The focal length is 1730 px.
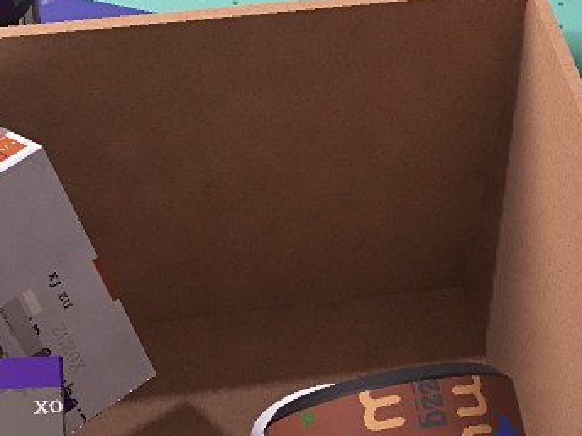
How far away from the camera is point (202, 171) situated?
0.618 metres

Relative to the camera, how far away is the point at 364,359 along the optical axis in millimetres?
681

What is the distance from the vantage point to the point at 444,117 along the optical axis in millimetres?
620

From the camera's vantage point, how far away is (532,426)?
0.632 m

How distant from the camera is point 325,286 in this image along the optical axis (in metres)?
0.688

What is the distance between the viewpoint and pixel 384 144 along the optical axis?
2.052 feet
